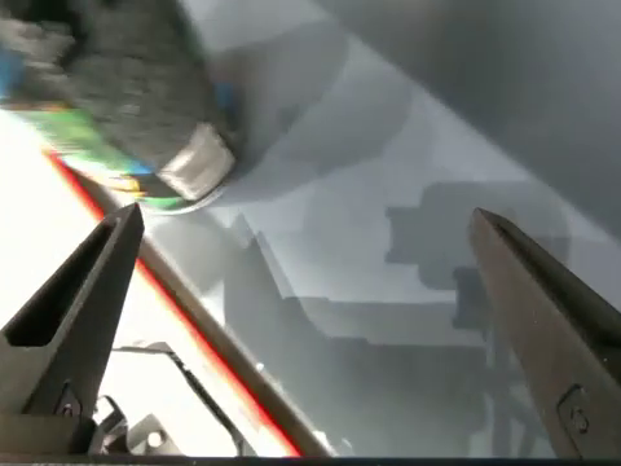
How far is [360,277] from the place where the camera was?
0.196m

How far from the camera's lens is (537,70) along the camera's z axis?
0.221 meters

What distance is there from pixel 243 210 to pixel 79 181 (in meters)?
0.093

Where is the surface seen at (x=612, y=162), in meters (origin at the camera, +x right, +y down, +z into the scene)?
(0.140, -0.033, 0.207)

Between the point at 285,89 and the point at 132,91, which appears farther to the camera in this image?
the point at 285,89

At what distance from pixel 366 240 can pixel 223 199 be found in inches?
2.87

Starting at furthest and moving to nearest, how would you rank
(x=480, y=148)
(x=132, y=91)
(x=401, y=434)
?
1. (x=480, y=148)
2. (x=401, y=434)
3. (x=132, y=91)

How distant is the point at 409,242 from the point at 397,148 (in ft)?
0.159

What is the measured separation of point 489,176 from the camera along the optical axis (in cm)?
20.7

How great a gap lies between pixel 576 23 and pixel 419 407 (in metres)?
0.207

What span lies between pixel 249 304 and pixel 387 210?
0.079 metres

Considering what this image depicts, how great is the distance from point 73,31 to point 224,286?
0.127 m

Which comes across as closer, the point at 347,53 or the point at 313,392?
the point at 313,392

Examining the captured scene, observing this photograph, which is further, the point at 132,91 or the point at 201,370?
the point at 201,370

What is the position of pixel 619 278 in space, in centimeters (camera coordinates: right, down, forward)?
(13.3, 2.0, 19.2)

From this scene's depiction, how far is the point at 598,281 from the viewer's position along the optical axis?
0.629 ft

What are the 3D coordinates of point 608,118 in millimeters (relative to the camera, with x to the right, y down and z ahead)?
(142, -55, 213)

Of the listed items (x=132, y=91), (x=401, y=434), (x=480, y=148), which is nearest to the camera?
(x=132, y=91)

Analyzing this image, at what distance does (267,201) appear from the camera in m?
0.208

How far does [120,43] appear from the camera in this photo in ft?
0.338

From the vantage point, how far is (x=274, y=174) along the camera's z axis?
212mm

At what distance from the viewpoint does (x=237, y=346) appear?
187mm

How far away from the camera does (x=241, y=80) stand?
0.747ft
